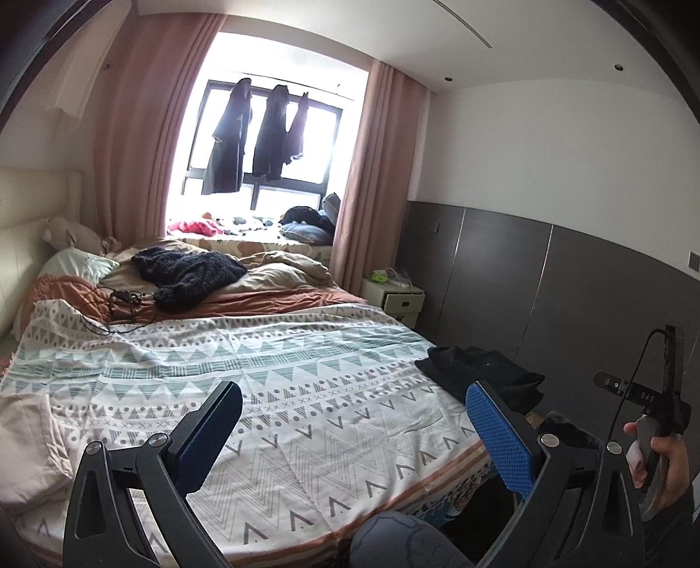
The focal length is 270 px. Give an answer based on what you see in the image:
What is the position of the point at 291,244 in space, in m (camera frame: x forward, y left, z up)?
(1.952, 0.454, 0.446)

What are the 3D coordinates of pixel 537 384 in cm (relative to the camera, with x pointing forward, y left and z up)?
(67.4, -58.3, -25.3)

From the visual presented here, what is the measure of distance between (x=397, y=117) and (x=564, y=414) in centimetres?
249.3

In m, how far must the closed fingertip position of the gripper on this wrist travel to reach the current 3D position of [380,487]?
0.42

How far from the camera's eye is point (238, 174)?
1.87 meters

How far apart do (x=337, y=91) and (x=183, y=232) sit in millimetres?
1956

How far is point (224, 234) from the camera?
1.87 metres

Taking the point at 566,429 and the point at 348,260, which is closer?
the point at 566,429

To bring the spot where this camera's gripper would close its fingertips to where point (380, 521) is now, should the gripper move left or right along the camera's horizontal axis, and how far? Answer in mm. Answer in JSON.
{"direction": "right", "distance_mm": 46}

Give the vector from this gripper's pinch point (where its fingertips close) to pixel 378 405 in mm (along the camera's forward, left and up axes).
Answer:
(534, -69, -229)

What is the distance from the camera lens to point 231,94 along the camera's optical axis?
1479 mm

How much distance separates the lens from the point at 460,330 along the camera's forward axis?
186.9 cm

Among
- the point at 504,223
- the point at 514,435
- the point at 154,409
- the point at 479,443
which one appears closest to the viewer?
the point at 514,435

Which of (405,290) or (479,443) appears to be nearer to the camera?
(479,443)

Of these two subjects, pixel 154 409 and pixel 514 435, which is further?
pixel 154 409

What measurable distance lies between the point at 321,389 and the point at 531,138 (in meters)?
1.99

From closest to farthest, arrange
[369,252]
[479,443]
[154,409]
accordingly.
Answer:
[154,409]
[479,443]
[369,252]

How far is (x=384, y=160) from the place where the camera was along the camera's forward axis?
191.8 centimetres

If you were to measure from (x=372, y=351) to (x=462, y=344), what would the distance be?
1.15m

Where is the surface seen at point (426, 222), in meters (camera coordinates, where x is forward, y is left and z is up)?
(2.129, -0.630, 0.683)

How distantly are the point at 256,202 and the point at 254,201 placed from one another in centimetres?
2.8

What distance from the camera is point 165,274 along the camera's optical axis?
3.418 ft

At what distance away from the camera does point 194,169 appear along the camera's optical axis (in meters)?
2.05

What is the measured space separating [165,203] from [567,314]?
252.0 centimetres

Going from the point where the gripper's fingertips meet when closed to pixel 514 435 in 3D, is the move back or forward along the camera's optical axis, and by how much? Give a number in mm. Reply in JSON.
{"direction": "back", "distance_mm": 58}

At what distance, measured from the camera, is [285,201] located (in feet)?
8.73

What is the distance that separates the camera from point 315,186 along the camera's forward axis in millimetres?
2751
